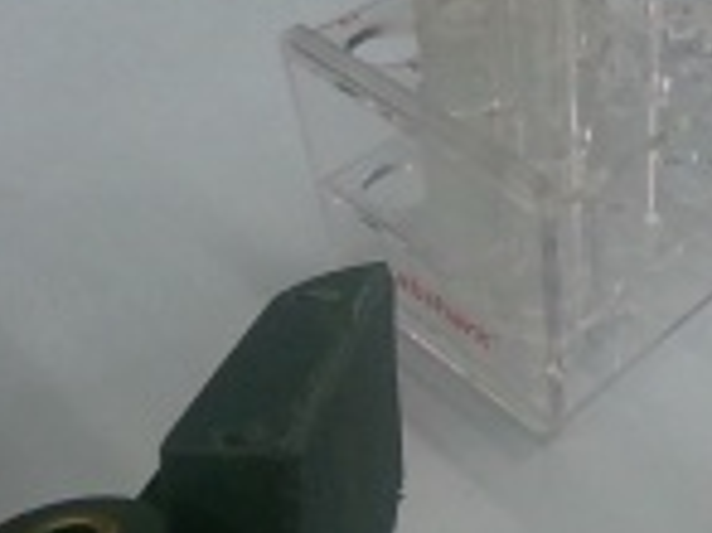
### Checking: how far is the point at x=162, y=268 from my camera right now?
0.297 metres

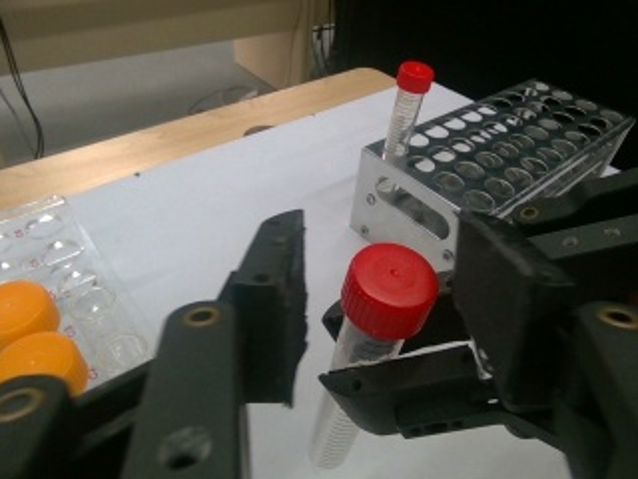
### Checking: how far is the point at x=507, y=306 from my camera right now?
0.073 metres

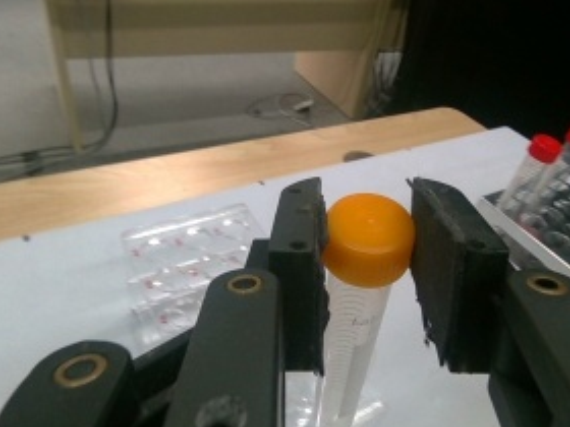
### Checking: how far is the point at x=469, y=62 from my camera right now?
1.320 metres

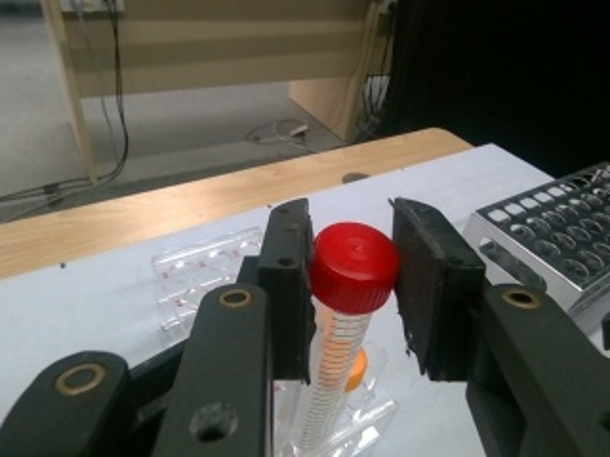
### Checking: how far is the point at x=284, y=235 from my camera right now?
0.089 metres

